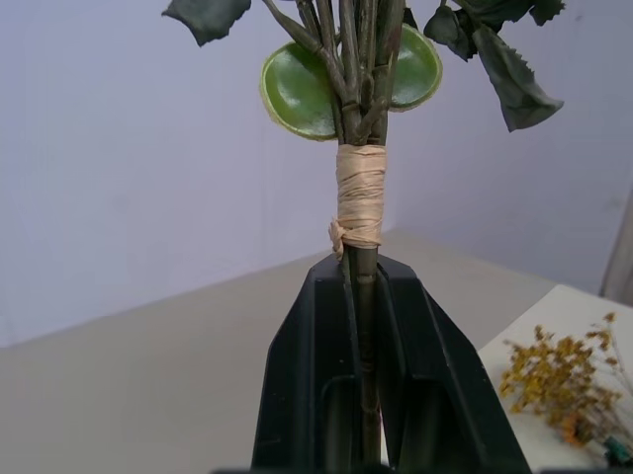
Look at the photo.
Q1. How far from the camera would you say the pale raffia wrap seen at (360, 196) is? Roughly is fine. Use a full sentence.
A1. The estimated depth of the pale raffia wrap seen at (360, 196) from the camera is 9 centimeters.

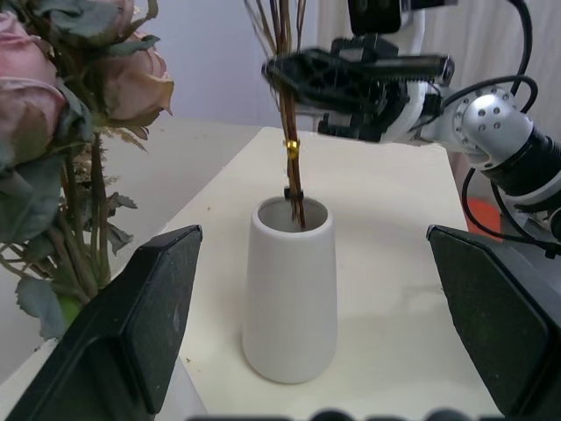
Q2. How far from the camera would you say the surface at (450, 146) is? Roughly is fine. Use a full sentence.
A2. The estimated depth of the surface at (450, 146) from the camera is 31 centimeters.

